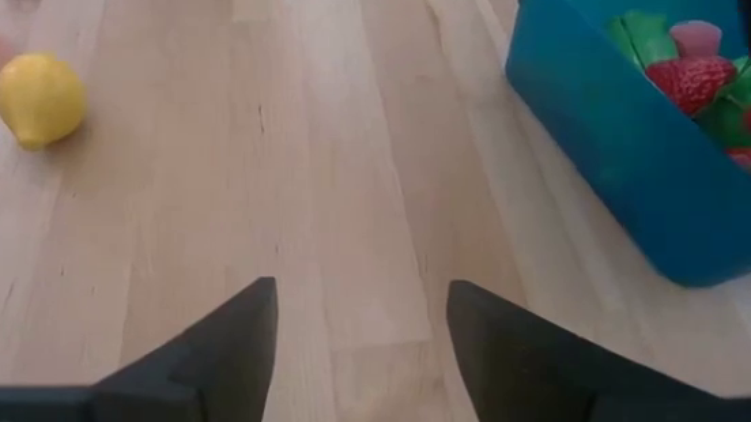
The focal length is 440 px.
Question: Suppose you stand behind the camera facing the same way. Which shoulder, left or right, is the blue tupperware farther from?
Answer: left

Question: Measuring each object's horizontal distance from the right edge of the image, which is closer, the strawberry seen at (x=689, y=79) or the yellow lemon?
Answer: the strawberry

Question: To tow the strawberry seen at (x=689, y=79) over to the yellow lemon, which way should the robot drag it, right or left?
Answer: left

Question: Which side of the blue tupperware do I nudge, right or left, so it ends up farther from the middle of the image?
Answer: left

